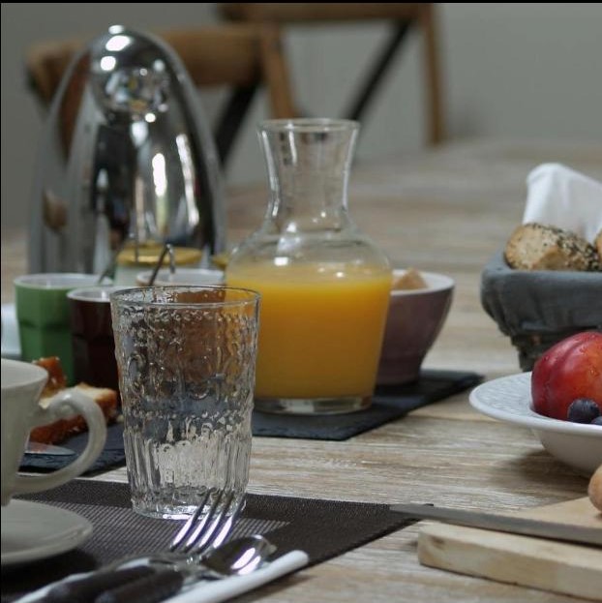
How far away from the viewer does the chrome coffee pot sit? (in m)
about 1.8 m
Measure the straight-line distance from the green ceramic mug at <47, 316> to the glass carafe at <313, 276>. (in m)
about 0.2 m
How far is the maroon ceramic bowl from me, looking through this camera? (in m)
about 1.6 m
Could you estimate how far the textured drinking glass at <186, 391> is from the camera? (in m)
about 1.3 m
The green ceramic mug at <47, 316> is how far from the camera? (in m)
about 1.6 m
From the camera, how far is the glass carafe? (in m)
about 1.5 m
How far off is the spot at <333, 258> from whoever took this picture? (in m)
about 1.5 m
